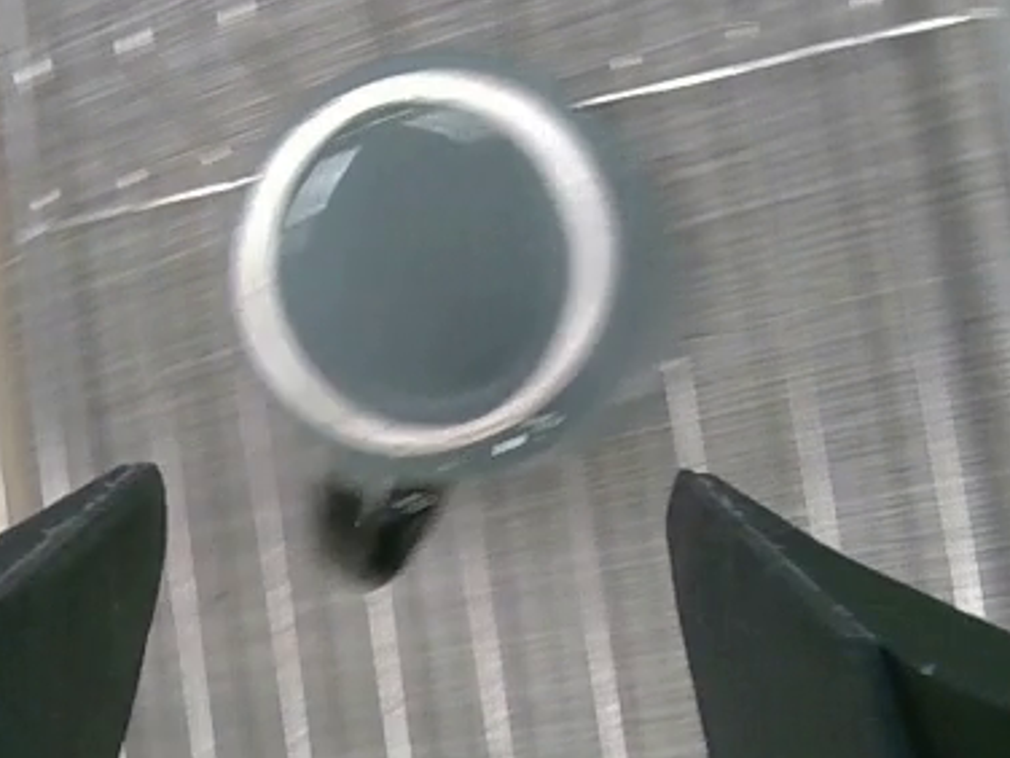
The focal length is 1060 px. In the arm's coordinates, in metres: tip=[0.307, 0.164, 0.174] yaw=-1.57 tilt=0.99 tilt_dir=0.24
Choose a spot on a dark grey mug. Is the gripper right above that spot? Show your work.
Dark grey mug: at (447, 262)
Spot straight below the gripper: (609, 479)
Offset right in the image ~ -0.011 m
Offset up in the image ~ 0.043 m
Image right, in the arm's axes = (cos(yaw), sin(yaw)) = (cos(-1.57), sin(-1.57)) = (0.001, -1.000)
Image up, in the arm's axes = (-sin(yaw), cos(yaw)) = (1.000, 0.001)
Move = offset right * image right + offset up * image up = -0.011 * (0.001, -1.000) + 0.043 * (1.000, 0.001) = (0.043, 0.011) m
Goal = tip + move = (0.307, 0.164) + (0.043, 0.011) = (0.350, 0.175) m
Distance to move = sqrt(0.043**2 + 0.011**2) = 0.044 m
Lined up (within 0.02 m)? 0.044 >= 0.02, so no
